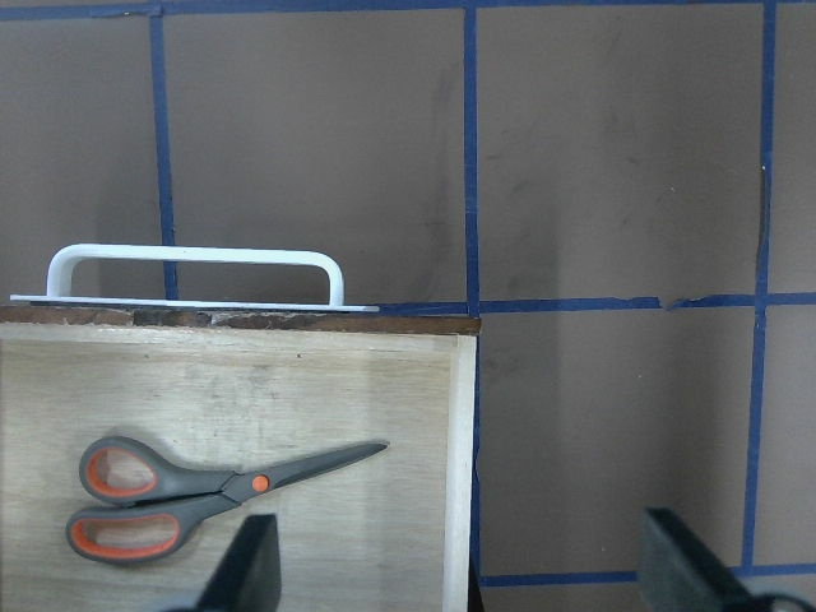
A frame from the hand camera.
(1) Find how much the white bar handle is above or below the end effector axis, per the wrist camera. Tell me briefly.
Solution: Approximately 67 millimetres up.
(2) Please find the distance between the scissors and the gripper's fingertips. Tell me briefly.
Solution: roughly 273 millimetres
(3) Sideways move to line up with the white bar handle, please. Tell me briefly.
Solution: Maybe 209 millimetres left.
